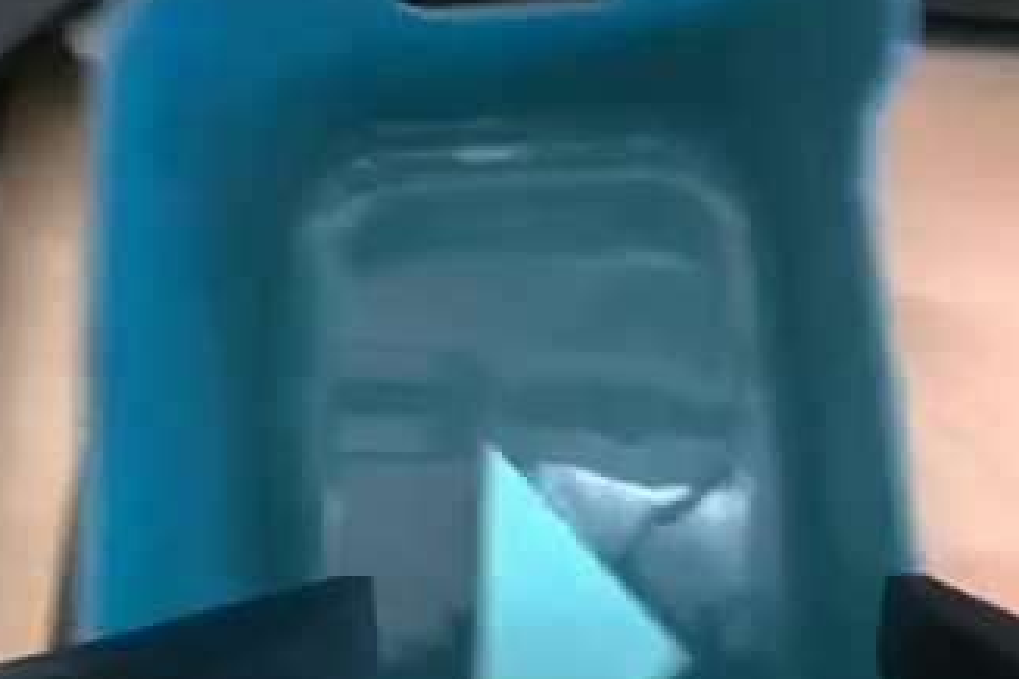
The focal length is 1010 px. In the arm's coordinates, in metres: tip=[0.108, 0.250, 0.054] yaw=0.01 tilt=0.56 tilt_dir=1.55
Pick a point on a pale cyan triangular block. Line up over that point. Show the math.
Pale cyan triangular block: at (578, 658)
Spot straight below the gripper: (596, 638)
Error right in the picture ~ -0.003 m
Error up in the picture ~ -0.003 m
Picture right, in the arm's axes = (cos(yaw), sin(yaw)) = (cos(0.01), sin(0.01)) = (1.000, 0.010)
Picture up, in the arm's axes = (-sin(yaw), cos(yaw)) = (-0.010, 1.000)
Move = error right * picture right + error up * picture up = -0.003 * (1.000, 0.010) + (-0.003) * (-0.010, 1.000) = (-0.003, -0.003) m
Goal = tip + move = (0.108, 0.250) + (-0.003, -0.003) = (0.105, 0.247) m
Distance to move = sqrt((-0.003)**2 + (-0.003)**2) = 0.004 m
Lined up to begin with (within 0.02 m)? 0.004 < 0.02, so yes
